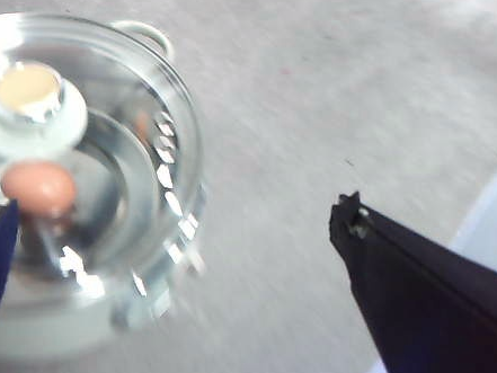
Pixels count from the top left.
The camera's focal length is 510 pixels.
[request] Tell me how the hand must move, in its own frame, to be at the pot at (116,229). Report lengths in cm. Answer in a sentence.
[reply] The fingertips will meet the pot at (116,229) after a gripper-frame move of 5.3cm left, 18.0cm down and 26.6cm forward.
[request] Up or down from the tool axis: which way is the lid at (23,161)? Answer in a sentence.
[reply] To aim directly at the lid at (23,161), the end effector must shift, in its own frame, down.
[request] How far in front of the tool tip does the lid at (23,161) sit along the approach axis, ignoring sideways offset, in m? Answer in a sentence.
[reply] The lid at (23,161) lies ahead of the gripper tips, along the gripper axis, by 0.178m.
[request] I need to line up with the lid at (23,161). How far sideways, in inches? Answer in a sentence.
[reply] The horizontal offset in the image from the tool tip to the lid at (23,161) is 3.8in left.
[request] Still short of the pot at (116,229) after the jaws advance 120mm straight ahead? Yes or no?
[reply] Yes.
